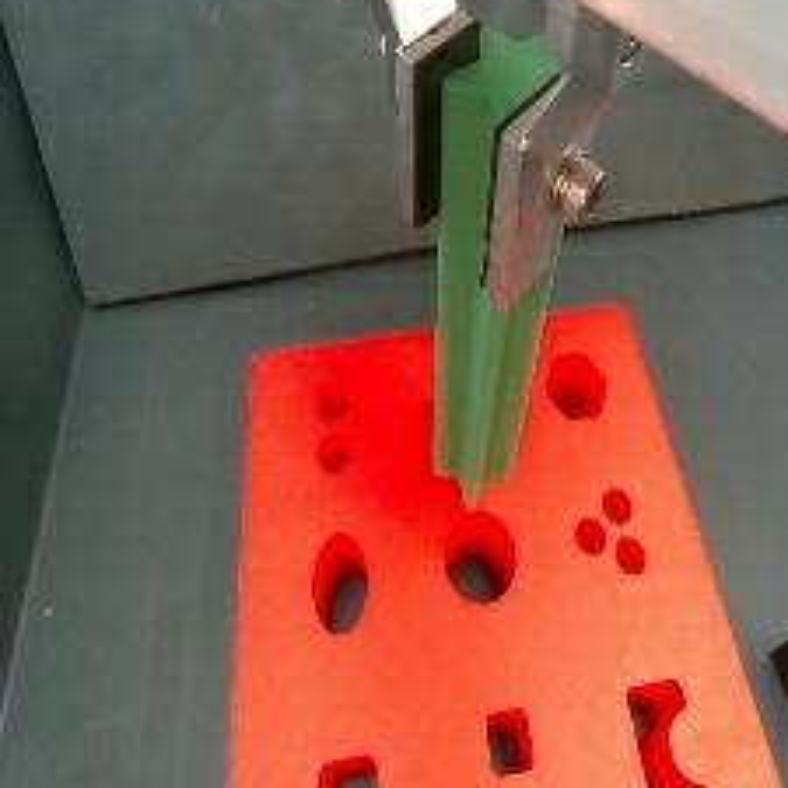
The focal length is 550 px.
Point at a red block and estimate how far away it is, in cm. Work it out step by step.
Pixel: (604, 653)
Opposite edges: (243, 548), (702, 548)
Span in pixels = 702 - 243 = 459 px
Physical span ≈ 22.9 cm
Distance = focal length × physical span / span in pixels = 550 × 22.9 / 459 = 27.4 cm
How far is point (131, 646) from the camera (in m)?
0.296
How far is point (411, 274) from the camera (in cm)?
41.7
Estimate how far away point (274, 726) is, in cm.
23.6
